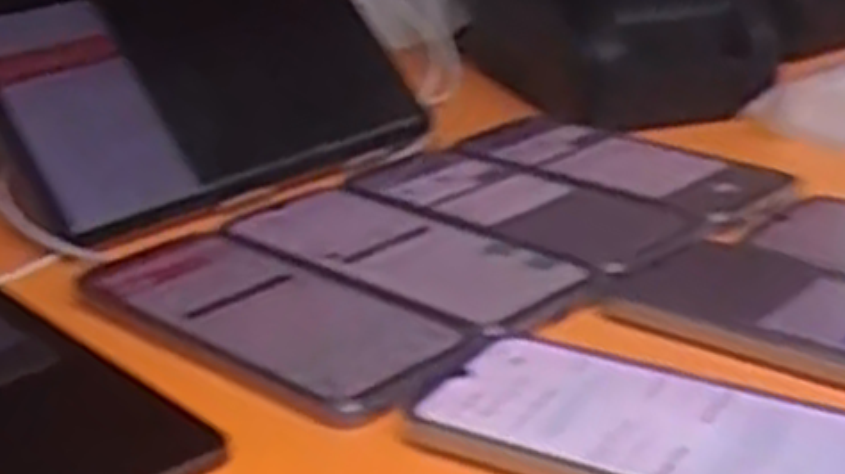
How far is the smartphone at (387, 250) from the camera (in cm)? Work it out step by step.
Opposite edges: (258, 212), (560, 310)
Physical size across the line of sight ≈ 13.9 cm
Size in the image = √((560 − 258)² + (310 − 212)²) = 318 px
Focal length ≈ 1340 px
Distance from the camera = focal length × physical size / size in the image = 1340 × 13.9 / 318 = 58.6 cm
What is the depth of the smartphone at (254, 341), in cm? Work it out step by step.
Opposite edges: (100, 267), (412, 391)
Physical size across the line of sight ≈ 13.5 cm
Size in the image = √((412 − 100)² + (391 − 267)²) = 336 px
Distance from the camera = focal length × physical size / size in the image = 1340 × 13.5 / 336 = 53.8 cm
